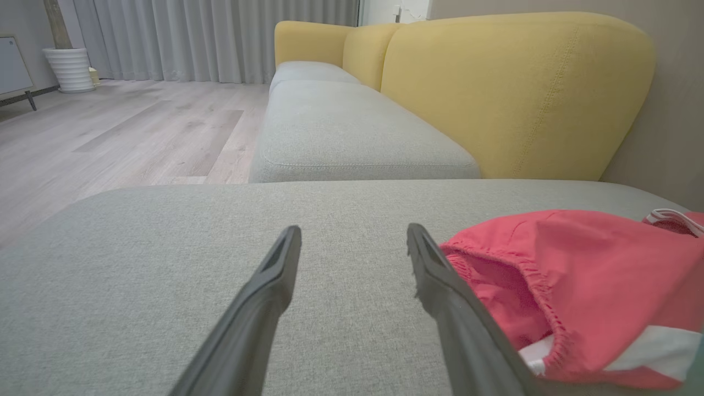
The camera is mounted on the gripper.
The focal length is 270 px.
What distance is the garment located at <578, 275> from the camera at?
~7.6 inches.
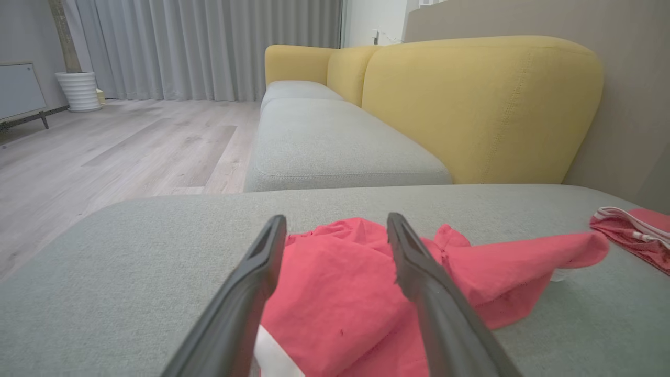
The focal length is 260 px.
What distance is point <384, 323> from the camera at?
~6.7 inches.
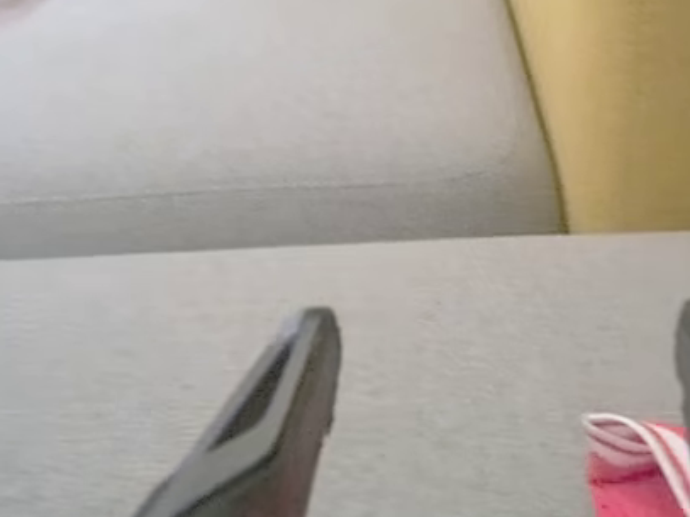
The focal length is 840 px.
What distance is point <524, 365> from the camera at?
~12.8 inches.
